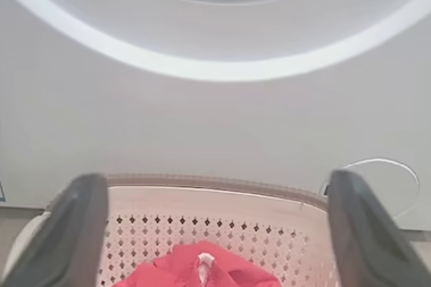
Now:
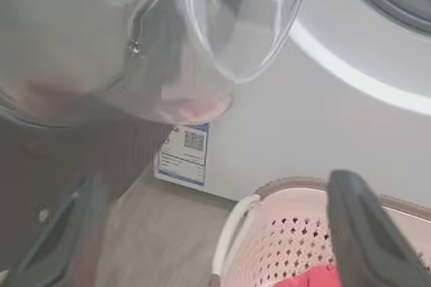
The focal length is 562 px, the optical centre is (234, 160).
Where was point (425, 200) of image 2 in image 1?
[235, 171]
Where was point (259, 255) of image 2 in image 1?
hidden
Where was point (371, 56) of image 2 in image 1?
[143, 26]
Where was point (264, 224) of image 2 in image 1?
hidden
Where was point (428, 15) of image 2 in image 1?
out of view
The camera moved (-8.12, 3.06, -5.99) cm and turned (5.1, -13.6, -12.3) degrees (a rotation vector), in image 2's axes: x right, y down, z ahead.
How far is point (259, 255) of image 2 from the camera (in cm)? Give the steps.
Match in image 1: hidden, so can't triangulate
Depth by eye ≈ 63.9 cm
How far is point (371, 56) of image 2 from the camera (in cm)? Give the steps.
Match in image 1: (143, 26)
Lens distortion: small
With the camera's turn undone = (143, 26) rotated by (-5.1, 13.6, 12.3) degrees = (301, 77)
Shift in x = 301 - 371 = -70 px
Pixels from centre = 301 - 234 = 67 px
Depth = (focal length · move right - pixels from centre · move ahead) / shift = (562 · (-8.12) - 67 · (-5.99)) / (-70) = (-4563.44 - (-401.33)) / (-70) = -4162.11 / (-70) = 59.5 cm
